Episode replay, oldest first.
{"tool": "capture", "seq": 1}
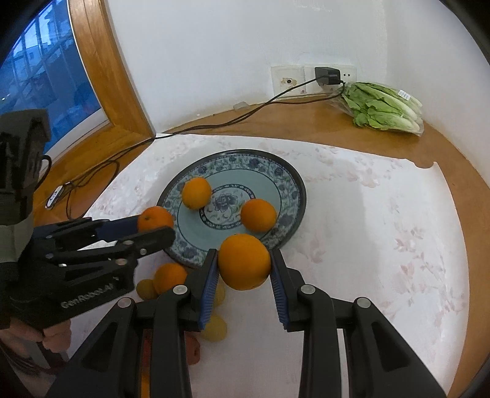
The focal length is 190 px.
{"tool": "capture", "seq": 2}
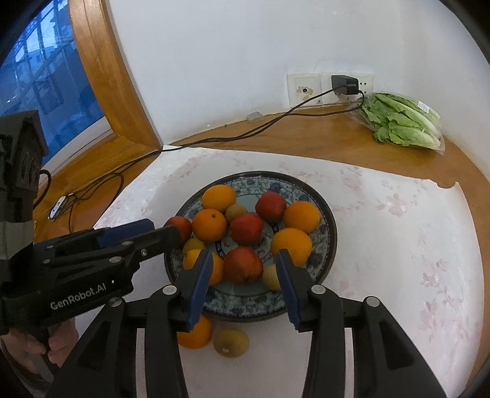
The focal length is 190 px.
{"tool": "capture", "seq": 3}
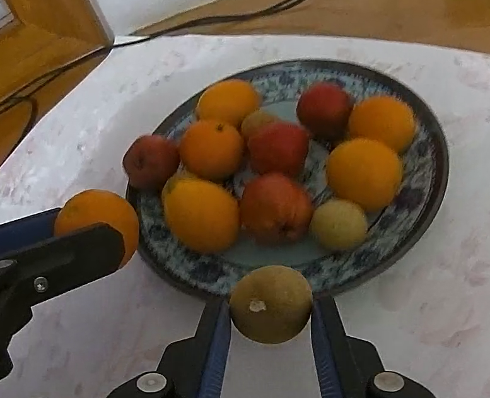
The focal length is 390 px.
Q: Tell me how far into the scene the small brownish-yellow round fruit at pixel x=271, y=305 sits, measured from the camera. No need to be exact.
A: 115 mm.
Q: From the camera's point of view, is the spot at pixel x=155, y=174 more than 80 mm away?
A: Yes.
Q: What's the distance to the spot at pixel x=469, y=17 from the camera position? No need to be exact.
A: 288 mm.
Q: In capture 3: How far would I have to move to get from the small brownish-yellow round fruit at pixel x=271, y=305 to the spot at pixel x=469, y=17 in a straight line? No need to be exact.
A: 331 mm.
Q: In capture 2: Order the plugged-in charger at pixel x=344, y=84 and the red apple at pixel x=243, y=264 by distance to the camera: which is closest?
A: The red apple.
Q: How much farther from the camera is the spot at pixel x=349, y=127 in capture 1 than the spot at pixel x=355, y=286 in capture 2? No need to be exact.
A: 171 mm.
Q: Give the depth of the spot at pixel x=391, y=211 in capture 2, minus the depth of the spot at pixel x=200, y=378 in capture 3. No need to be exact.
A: 94 mm.
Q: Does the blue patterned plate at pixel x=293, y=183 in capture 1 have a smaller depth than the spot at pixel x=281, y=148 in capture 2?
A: Yes.
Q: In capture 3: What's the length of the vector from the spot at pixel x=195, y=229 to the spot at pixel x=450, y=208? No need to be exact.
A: 124 mm.
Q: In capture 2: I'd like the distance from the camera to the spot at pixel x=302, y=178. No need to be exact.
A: 247 mm.
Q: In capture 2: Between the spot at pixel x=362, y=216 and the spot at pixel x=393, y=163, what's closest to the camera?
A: The spot at pixel x=362, y=216.
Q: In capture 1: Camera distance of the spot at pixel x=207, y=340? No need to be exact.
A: 130 mm.
